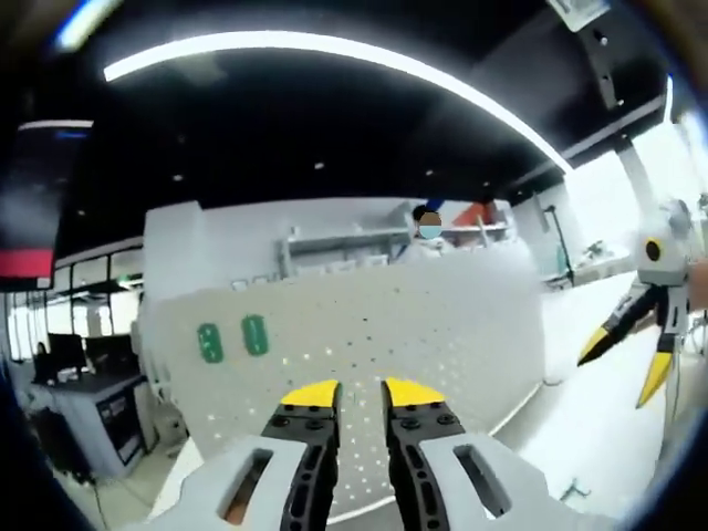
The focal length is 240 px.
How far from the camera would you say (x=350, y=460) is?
0.754 feet

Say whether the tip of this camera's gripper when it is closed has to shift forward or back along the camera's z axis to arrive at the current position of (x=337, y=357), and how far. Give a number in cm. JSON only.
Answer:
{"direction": "forward", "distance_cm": 13.2}

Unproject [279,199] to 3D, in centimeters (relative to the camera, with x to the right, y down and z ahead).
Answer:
(-98.3, -89.1, 276.6)

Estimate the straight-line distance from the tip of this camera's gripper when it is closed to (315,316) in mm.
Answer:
140

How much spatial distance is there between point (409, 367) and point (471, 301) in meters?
0.156

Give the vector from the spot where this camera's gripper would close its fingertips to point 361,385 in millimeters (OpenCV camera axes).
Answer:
(7, 88, 135)

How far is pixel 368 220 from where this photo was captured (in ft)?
10.749

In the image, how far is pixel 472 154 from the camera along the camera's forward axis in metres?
2.826

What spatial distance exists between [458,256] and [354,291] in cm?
19.3

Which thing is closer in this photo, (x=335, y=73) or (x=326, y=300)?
(x=326, y=300)

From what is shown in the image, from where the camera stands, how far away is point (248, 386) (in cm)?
21.2

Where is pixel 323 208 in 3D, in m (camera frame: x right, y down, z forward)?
(-0.447, -0.821, 3.036)

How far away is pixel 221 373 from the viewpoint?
0.671 ft

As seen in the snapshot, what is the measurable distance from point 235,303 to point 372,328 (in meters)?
0.162

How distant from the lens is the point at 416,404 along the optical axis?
0.246 feet

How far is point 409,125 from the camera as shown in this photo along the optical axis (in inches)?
85.45

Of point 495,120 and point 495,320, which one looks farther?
point 495,120

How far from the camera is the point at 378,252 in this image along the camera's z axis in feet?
10.308

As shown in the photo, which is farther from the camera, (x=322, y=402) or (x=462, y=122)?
(x=462, y=122)

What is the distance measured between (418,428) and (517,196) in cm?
598.4

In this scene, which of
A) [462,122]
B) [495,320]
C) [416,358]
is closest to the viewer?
[416,358]

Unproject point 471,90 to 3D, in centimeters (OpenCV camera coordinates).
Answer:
(101.8, -160.0, 144.4)

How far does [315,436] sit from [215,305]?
20.9 centimetres

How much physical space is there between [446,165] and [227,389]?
3.538 meters

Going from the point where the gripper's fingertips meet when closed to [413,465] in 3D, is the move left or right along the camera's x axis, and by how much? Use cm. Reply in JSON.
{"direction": "right", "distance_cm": 1.7}

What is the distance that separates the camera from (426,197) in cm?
371.9

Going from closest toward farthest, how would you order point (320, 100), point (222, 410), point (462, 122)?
1. point (222, 410)
2. point (320, 100)
3. point (462, 122)
